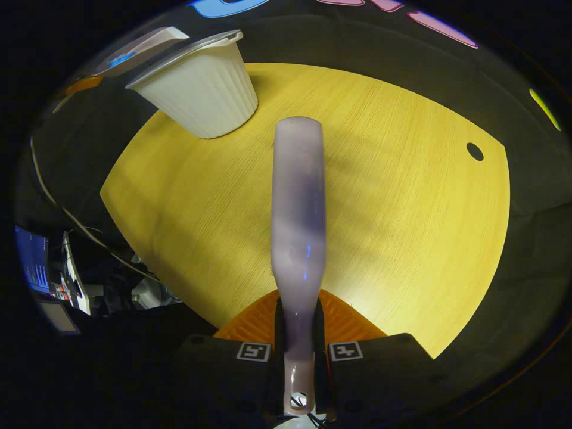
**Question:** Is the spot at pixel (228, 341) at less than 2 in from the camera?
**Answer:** no

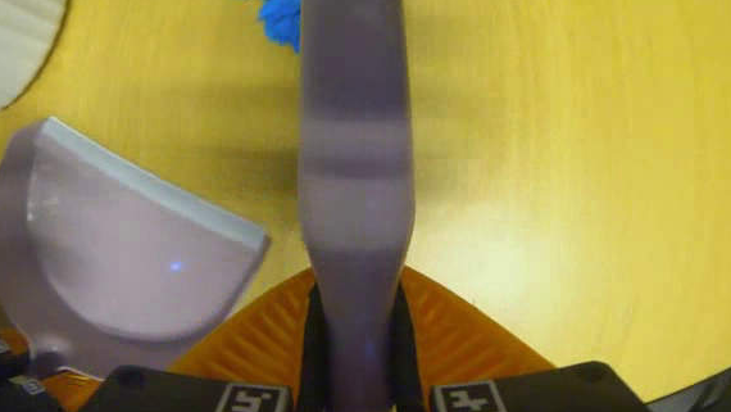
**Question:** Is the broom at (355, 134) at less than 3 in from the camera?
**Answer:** no

